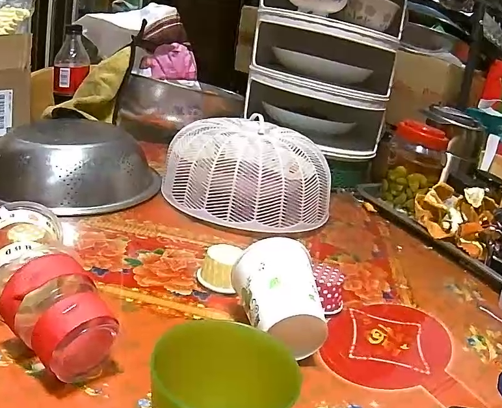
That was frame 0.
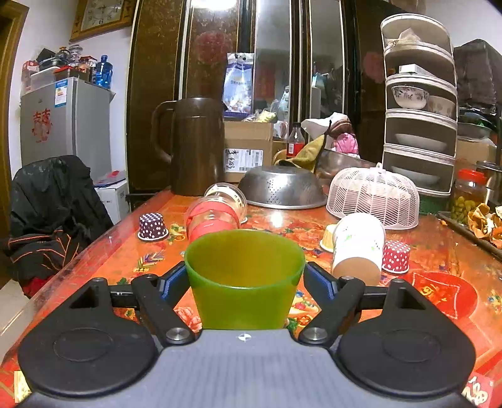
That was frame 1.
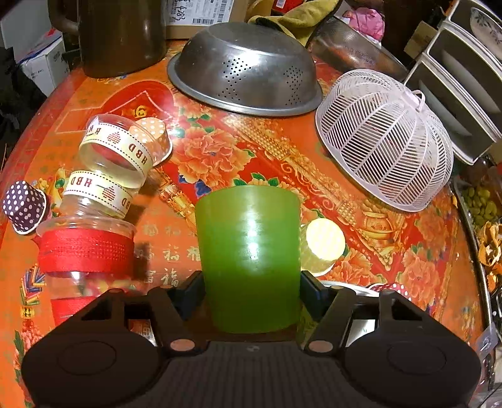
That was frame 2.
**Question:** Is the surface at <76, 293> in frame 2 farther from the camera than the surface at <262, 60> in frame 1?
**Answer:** no

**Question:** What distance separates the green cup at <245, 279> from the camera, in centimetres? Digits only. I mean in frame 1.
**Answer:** 16.0

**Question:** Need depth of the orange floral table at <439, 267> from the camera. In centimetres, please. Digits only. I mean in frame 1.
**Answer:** 25.9

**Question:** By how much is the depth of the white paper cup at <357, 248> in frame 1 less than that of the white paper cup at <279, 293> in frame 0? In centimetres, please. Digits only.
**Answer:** 14.1

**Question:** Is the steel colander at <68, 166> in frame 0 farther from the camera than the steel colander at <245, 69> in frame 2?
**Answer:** yes

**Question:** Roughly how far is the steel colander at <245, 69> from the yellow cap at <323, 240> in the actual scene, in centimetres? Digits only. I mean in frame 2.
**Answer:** 22.9

